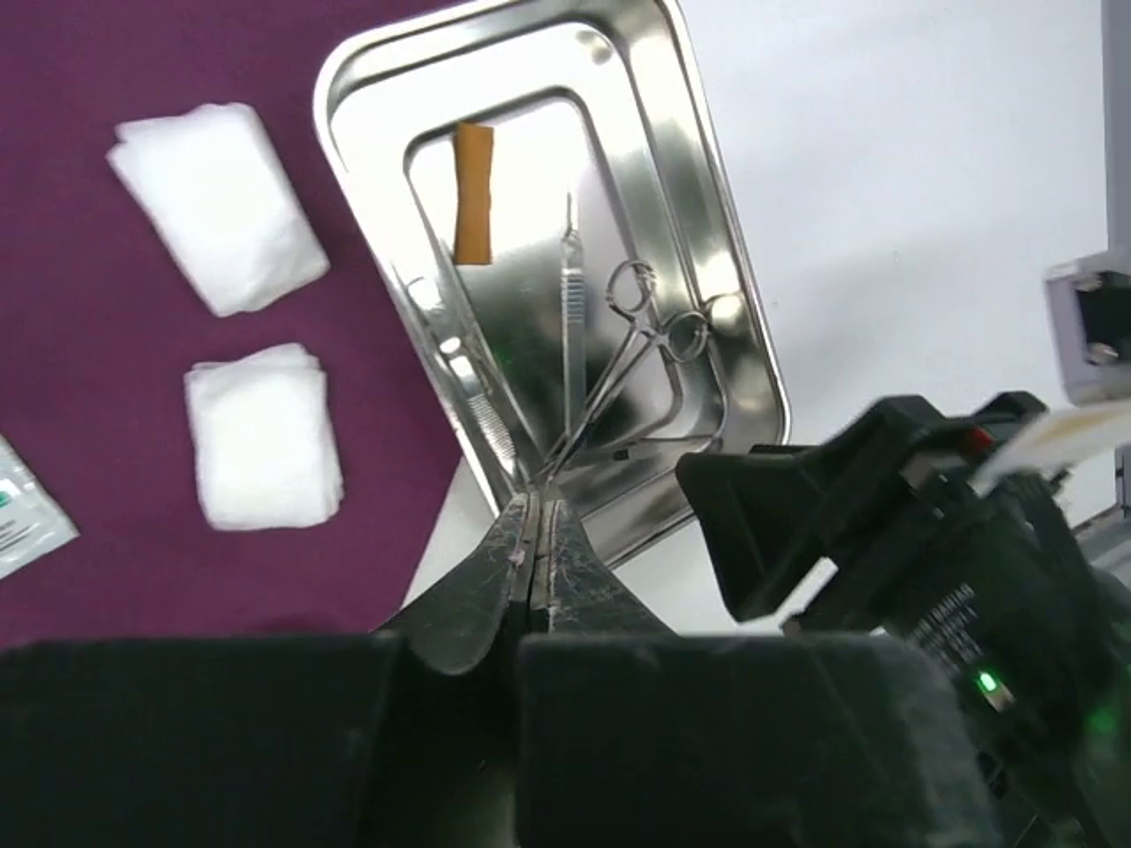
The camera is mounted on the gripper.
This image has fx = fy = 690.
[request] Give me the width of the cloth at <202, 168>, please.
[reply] around 5.1 centimeters
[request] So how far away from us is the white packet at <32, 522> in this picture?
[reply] around 26.6 centimeters
